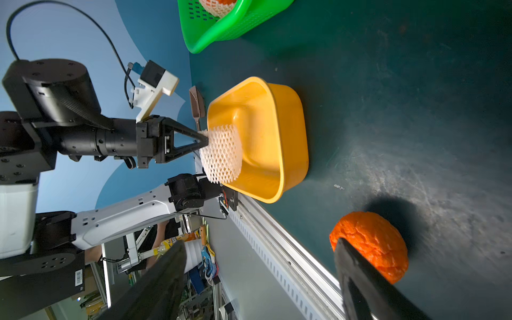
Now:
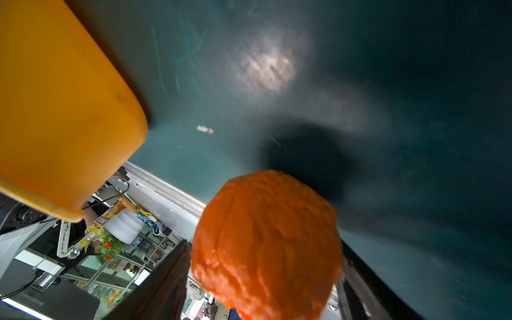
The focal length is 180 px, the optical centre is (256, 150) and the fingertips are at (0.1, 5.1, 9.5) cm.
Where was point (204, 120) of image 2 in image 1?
[340, 182]
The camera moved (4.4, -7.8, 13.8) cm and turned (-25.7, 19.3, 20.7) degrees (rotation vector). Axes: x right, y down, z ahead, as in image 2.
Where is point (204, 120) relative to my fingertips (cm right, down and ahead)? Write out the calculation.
Same point in image 1: (340, 182)
Lens distortion: small
With the camera's turn undone = (340, 182) rotated by (25.7, -19.3, -20.7) degrees = (268, 81)
Parallax in x = 268 − 204 = 64 px
Pixels from centre = 268 − 256 = 12 px
Depth = (focal length × move right − pixels from centre × move ahead) / parallax = (180 × 4.4 − 12 × 13.8) / 64 = (792 − 165.6) / 64 = 626.4 / 64 = 9.8 cm
Right of the camera = (x − centre x) × depth / focal length = (204 − 256) × 9.8 / 180 = -2.8 cm
Down from the camera = (y − centre y) × depth / focal length = (120 − 150) × 9.8 / 180 = -1.6 cm
From the fingertips = (right, down, depth) − fingertips = (-2.8, -1.6, 9.8) − (0.1, 5.1, 9.5) = (-2.9, -6.7, 0.3) cm
If I closed now, would that point be between the fingertips? no
